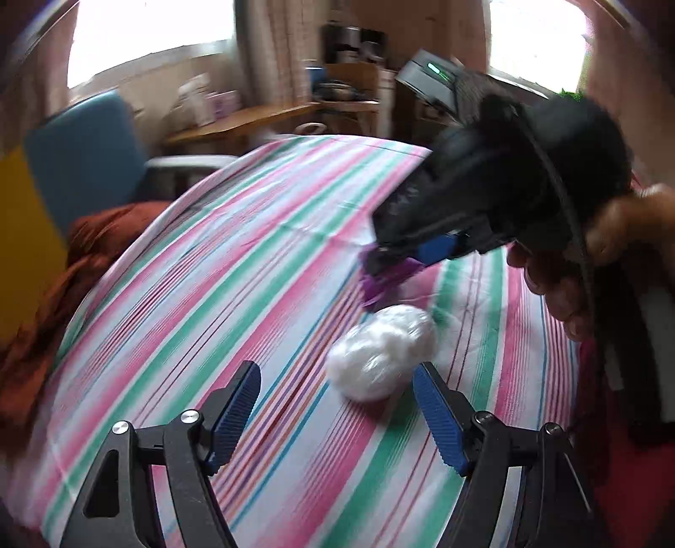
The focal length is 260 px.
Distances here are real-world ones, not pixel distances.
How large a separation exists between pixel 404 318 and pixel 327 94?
5.434 ft

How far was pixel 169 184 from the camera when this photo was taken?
948mm

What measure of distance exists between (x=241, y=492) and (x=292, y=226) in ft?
0.84

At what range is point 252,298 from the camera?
214 millimetres

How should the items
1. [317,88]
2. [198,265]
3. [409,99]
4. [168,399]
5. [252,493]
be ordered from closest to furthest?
[252,493], [168,399], [198,265], [317,88], [409,99]

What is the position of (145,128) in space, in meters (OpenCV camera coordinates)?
(-0.834, -0.736, 0.725)

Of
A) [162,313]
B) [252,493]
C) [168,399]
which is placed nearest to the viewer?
[252,493]

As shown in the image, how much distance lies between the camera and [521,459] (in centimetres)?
5.5

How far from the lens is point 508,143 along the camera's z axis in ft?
0.22

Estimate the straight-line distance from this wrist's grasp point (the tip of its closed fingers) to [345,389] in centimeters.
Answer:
2.6

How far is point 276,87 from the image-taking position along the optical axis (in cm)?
100.1

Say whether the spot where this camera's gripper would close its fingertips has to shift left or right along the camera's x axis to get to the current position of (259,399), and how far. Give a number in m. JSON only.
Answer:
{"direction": "left", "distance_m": 0.050}

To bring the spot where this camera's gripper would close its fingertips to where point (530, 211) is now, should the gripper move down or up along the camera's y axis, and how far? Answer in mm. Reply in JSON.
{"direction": "up", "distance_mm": 66}

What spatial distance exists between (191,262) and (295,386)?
0.602ft

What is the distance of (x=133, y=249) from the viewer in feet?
0.84

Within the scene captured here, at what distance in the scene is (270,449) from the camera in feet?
0.44

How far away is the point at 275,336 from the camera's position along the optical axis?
0.617 feet

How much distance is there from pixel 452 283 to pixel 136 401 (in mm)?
283

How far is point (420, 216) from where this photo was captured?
11.0 cm

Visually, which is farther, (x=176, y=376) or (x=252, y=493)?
(x=176, y=376)

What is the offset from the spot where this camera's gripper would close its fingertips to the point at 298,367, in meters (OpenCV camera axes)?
(-0.025, 0.014, 0.040)

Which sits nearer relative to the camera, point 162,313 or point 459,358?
point 459,358

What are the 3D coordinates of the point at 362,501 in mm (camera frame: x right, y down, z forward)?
(15, 114, 109)

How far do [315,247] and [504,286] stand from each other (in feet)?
0.62

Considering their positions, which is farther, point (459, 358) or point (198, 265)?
point (198, 265)

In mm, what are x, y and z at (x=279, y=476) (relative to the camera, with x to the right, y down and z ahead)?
(-32, 105, 121)

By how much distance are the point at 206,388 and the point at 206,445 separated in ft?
0.36
